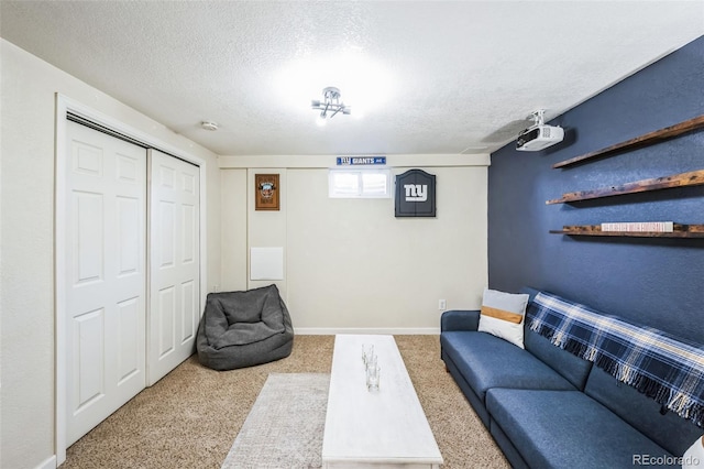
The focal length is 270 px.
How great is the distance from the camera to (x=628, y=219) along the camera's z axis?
1770 mm

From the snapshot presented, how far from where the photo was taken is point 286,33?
1.36 metres

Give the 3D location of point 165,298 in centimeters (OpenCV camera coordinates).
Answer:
(-184, 63, 268)

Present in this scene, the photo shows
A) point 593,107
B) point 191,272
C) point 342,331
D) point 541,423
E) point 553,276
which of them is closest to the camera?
point 541,423

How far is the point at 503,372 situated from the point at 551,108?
2.13m

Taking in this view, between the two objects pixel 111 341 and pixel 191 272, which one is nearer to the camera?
pixel 111 341

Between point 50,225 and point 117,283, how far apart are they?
2.31 ft

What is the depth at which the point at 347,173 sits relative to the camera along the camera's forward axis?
3.77 meters

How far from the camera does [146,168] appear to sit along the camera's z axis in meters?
2.48

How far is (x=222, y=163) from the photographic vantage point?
370 centimetres

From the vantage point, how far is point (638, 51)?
151 cm

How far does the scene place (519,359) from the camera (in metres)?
2.10

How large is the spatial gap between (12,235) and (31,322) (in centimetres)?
49

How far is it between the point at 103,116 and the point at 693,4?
11.1ft

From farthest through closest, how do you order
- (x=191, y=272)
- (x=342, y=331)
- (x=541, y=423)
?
(x=342, y=331) → (x=191, y=272) → (x=541, y=423)

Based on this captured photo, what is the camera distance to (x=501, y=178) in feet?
11.2

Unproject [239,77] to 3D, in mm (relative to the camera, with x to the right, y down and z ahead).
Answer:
(-732, -1018, 1768)

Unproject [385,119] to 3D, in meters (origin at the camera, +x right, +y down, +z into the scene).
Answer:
(0.30, -1.04, 2.47)

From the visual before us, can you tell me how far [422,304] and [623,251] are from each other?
2.27 m

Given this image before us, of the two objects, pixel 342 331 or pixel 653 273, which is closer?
pixel 653 273

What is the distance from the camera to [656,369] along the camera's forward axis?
138 centimetres

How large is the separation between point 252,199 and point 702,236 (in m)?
3.96

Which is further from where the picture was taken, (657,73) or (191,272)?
(191,272)
